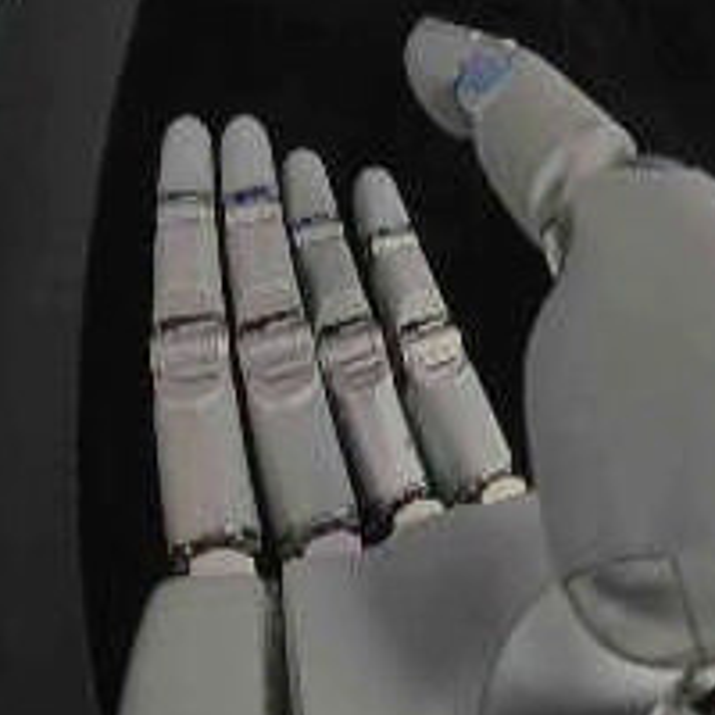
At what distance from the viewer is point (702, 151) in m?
0.532

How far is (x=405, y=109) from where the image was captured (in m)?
0.559

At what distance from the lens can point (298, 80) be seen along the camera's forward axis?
566mm

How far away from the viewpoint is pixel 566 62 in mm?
546

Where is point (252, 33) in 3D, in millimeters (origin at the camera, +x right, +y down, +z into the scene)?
(-153, -316, 569)

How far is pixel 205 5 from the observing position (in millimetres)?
569

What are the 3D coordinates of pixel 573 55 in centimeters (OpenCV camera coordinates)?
(27.9, -32.5, 54.6)

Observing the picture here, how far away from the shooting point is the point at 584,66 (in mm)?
545

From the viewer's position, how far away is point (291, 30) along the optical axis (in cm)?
56.7

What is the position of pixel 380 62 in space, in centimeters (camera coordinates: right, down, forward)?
(1.7, -29.1, 56.1)

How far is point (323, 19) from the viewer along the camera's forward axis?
565 millimetres

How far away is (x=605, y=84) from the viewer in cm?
54.4
